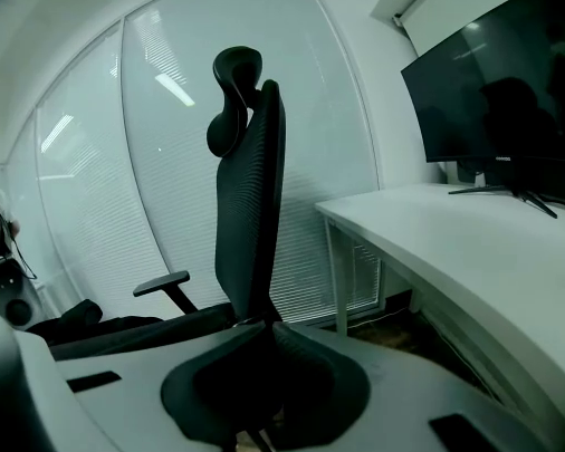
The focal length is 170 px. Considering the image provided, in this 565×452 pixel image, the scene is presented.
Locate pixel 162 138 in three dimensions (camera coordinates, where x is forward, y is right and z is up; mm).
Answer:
(678, -583, 445)

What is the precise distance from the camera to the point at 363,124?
0.739m

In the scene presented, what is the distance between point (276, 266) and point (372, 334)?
71.7 cm

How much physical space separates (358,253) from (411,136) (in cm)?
69.4

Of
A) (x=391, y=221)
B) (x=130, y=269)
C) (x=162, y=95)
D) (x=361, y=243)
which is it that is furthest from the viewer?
(x=130, y=269)

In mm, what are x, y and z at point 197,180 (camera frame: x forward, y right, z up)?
(740, -404, 224)

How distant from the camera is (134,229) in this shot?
75.3 cm

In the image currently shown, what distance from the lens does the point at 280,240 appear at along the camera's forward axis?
2.738ft

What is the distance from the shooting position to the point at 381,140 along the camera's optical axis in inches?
29.08

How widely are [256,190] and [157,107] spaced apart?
931 millimetres

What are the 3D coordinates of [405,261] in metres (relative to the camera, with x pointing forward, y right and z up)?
(0.197, 0.165, -0.045)

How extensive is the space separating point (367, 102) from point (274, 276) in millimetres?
1012

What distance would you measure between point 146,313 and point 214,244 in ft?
2.543

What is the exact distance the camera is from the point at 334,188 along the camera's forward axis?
79.5 centimetres

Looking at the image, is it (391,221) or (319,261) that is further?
(319,261)

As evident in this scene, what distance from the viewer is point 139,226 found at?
29.64 inches

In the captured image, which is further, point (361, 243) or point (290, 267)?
point (290, 267)

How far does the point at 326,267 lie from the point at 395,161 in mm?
658

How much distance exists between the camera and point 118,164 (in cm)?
67.1

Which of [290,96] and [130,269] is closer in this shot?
[290,96]

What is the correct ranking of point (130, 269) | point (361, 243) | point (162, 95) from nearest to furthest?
point (361, 243) < point (162, 95) < point (130, 269)

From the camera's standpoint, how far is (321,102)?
2.319 feet

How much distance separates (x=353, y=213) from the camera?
444 mm
